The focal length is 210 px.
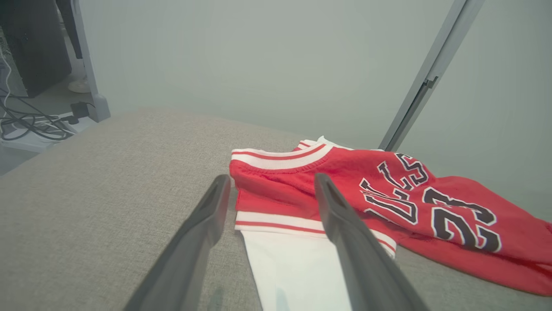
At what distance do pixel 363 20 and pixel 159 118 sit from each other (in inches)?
20.47

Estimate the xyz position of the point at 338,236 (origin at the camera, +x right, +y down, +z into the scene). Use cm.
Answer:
(2.2, 2.5, 7.4)

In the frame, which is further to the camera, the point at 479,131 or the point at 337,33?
the point at 479,131

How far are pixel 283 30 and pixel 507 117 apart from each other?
28.41 inches

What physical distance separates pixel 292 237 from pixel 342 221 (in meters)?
0.130

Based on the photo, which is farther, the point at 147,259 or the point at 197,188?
the point at 197,188

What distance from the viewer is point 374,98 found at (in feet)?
1.996

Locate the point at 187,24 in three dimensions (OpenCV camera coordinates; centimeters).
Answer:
(-22.2, -35.8, 51.9)

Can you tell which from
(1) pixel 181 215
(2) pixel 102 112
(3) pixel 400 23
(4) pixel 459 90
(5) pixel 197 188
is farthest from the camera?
(2) pixel 102 112

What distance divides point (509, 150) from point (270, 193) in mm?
911

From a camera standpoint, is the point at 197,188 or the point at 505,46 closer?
the point at 197,188

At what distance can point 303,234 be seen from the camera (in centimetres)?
20.0

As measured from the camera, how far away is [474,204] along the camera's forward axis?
0.235 metres

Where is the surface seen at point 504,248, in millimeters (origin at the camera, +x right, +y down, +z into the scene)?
(231, 82, 200)

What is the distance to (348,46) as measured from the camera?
1.766 ft

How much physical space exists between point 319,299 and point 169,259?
0.449 feet

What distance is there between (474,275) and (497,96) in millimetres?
670

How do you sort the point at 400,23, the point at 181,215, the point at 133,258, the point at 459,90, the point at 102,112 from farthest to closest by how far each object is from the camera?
the point at 102,112 → the point at 459,90 → the point at 400,23 → the point at 181,215 → the point at 133,258

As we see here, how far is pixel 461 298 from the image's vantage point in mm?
180

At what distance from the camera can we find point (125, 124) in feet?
1.100

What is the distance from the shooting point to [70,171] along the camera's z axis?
0.229 m

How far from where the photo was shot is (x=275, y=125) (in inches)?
26.32

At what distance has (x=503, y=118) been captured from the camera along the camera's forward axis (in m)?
0.611
